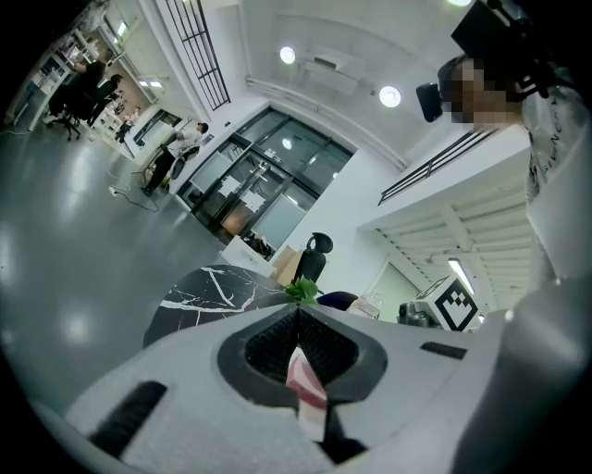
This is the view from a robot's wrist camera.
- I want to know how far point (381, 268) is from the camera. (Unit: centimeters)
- 311.0 centimeters
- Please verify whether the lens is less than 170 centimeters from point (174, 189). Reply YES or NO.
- NO
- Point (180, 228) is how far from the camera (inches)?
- 86.1 inches
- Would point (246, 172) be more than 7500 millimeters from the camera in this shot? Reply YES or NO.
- NO
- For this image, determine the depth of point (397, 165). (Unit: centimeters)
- 325.3 centimeters
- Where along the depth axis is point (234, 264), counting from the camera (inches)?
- 101.4 inches
